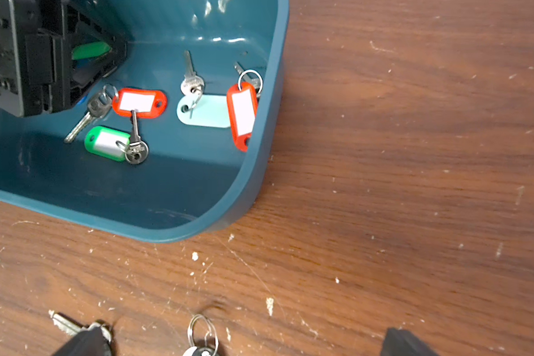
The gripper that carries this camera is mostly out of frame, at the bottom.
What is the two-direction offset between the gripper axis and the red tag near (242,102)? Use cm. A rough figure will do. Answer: It's 1 centimeter right and 4 centimeters up in the gripper's frame.
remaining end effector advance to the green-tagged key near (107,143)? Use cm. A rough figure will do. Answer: I'd say 17 centimeters.
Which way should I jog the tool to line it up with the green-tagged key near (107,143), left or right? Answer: Left.
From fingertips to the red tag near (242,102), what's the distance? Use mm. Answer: 155 millimeters from the fingertips.
